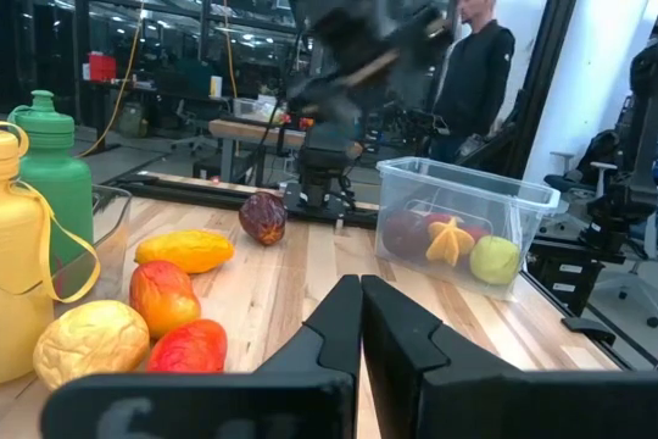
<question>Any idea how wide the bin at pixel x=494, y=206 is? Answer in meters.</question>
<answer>0.21 m</answer>
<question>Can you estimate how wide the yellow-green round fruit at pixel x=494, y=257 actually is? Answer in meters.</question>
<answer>0.06 m</answer>
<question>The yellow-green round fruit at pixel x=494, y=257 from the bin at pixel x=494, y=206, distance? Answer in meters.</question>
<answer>0.08 m</answer>
